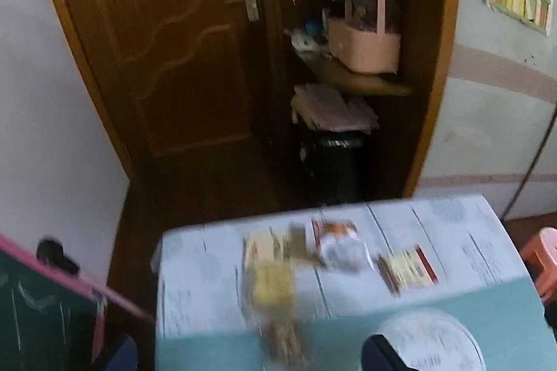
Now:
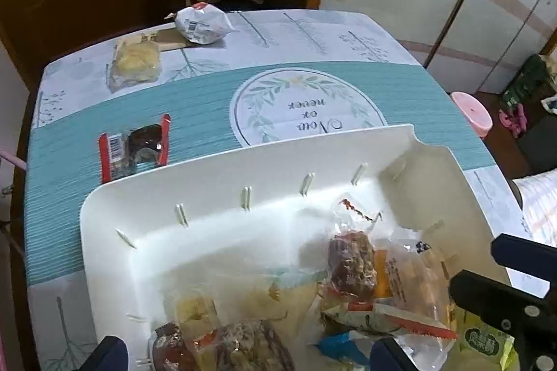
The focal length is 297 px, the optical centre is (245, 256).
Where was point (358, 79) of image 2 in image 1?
[473, 318]
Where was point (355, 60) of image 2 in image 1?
[473, 288]
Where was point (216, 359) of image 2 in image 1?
out of view
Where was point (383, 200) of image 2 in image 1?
out of view
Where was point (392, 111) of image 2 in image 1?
[494, 357]
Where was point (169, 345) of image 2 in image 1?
out of view
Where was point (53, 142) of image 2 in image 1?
[184, 365]
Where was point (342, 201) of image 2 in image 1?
out of view
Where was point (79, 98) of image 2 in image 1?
[208, 313]
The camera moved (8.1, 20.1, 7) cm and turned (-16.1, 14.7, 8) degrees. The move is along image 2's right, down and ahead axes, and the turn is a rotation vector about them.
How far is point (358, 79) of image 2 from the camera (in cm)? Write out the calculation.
In image 1: (473, 318)
Lens distortion: too large to triangulate
Depth ≈ 35.5 cm
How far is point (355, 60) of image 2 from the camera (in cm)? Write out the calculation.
In image 1: (473, 288)
Lens distortion: too large to triangulate
Depth ≈ 37.1 cm
